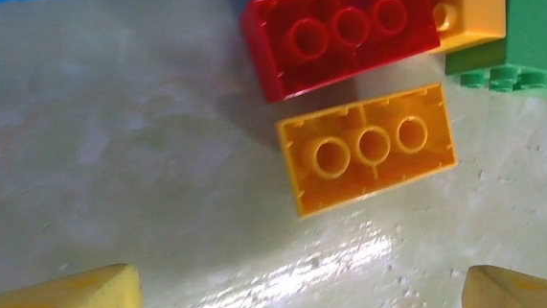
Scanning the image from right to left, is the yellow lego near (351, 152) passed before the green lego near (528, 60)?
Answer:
no
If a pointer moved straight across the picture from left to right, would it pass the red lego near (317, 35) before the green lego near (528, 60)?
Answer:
yes
